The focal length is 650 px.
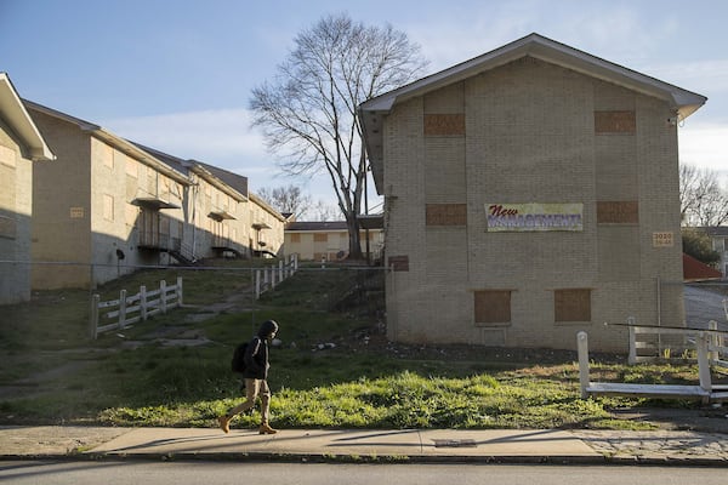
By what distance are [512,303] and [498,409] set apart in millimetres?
8120

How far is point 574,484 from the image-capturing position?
6.82m

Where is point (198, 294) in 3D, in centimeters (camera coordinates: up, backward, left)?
(-233, -2938, 749)

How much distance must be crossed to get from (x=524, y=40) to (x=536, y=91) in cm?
146

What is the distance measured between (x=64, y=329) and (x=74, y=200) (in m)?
13.2

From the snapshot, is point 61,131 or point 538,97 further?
point 61,131

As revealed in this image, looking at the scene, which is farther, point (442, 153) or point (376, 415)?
point (442, 153)

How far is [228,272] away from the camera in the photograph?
126 ft

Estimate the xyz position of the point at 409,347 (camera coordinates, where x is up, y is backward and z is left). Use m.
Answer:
(-2.78, -17.23, -1.21)

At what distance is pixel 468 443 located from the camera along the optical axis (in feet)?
27.6

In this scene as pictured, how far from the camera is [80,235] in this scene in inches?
1165

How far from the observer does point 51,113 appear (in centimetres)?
2984

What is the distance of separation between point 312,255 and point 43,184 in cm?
5038

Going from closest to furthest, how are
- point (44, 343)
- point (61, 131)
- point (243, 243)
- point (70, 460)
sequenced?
point (70, 460) < point (44, 343) < point (61, 131) < point (243, 243)

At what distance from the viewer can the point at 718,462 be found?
768 centimetres

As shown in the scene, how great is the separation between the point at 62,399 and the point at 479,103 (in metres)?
13.0

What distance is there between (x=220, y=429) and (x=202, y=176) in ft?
132

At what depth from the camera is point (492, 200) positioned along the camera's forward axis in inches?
712

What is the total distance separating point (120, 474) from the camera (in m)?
7.02

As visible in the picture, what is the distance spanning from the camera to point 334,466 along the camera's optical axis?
752 cm

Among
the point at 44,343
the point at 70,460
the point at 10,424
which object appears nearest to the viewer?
the point at 70,460

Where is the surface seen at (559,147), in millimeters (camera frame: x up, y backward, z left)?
(2668, -18203, -5488)
